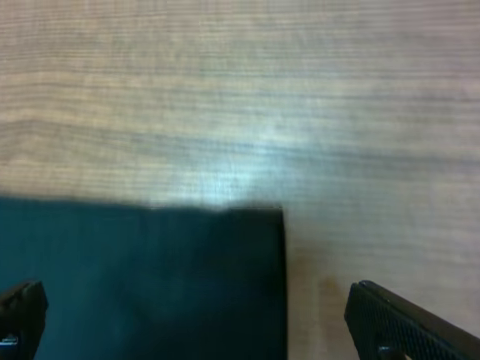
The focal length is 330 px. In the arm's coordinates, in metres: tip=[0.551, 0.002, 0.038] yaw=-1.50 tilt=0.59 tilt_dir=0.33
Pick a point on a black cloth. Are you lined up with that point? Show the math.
Black cloth: at (162, 278)
Going straight down, the gripper lands at: (213, 276)
Gap right in the picture ≈ -0.022 m
Gap up in the picture ≈ -0.001 m
Picture right, in the arm's axes = (cos(yaw), sin(yaw)) = (cos(-1.50), sin(-1.50)) = (0.071, -0.997)
Picture up, in the arm's axes = (-sin(yaw), cos(yaw)) = (0.997, 0.071)
Move = gap right × picture right + gap up × picture up = -0.022 × (0.071, -0.997) + (-0.001) × (0.997, 0.071) = (-0.003, 0.022) m
Goal = tip + move = (0.551, 0.002) + (-0.003, 0.022) = (0.548, 0.024) m
Length of the move = √((-0.003)² + 0.022²) = 0.022 m
Lined up (within 0.02 m)? 0.022 ≥ 0.02, so no
